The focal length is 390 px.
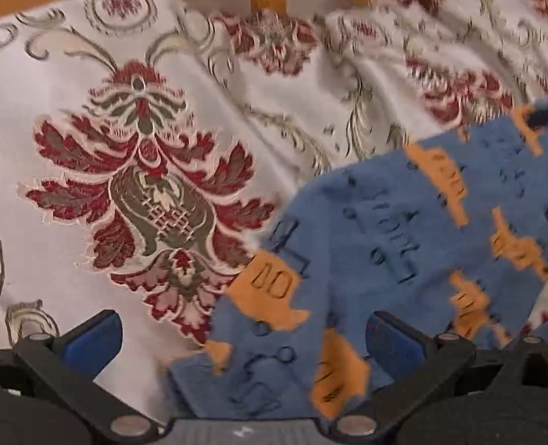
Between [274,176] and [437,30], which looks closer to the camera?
[274,176]

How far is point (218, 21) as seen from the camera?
35.8 cm

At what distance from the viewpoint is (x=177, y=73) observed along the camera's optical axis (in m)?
0.264

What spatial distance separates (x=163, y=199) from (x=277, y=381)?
0.122m

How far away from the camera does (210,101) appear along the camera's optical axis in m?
0.270

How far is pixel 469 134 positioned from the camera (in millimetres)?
350

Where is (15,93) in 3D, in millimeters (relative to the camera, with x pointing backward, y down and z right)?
(-189, -81, -158)

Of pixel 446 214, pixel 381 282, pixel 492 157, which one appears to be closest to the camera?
pixel 381 282

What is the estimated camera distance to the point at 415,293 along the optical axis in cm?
24.6

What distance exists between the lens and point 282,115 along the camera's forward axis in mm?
349

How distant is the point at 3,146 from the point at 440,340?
218 mm

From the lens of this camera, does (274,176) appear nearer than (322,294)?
No

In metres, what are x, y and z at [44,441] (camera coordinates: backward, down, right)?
(-0.047, 0.036, -0.036)

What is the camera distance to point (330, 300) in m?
0.227

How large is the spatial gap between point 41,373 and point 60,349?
20mm

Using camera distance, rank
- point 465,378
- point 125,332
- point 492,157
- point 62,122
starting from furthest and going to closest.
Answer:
point 492,157, point 62,122, point 125,332, point 465,378

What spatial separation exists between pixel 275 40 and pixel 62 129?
275mm

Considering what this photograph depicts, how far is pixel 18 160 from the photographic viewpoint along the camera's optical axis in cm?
16.9

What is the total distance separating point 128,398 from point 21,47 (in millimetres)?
245

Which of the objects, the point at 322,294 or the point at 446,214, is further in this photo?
the point at 446,214

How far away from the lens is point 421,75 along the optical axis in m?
0.395

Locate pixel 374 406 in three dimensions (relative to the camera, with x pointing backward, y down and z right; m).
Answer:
(-0.065, 0.035, 0.020)

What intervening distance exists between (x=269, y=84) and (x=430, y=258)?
8.87 inches
